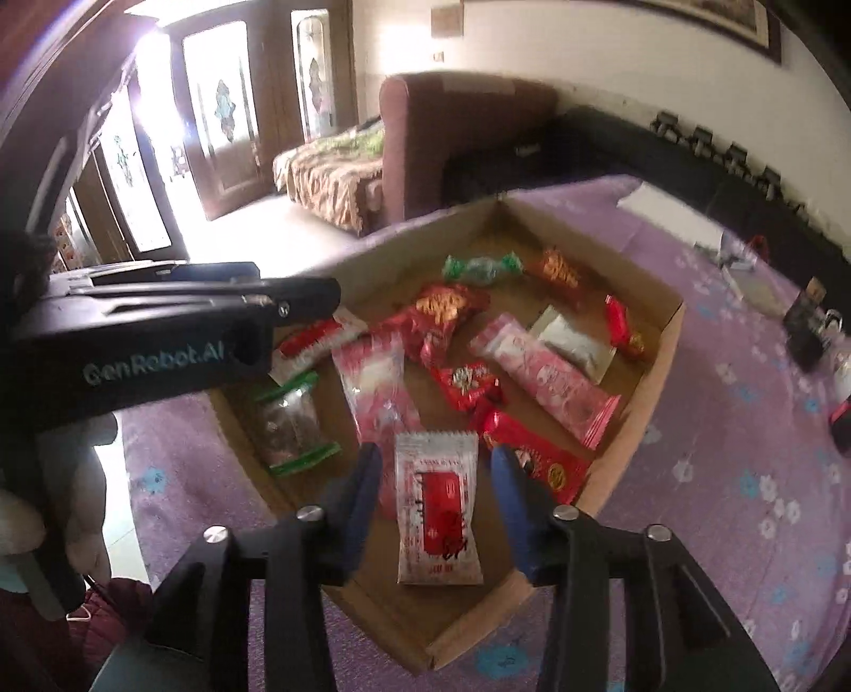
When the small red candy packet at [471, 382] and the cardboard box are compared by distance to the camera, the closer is the cardboard box.
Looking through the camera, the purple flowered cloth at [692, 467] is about 16.1 cm away.
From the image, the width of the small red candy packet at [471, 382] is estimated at 3.0 cm.
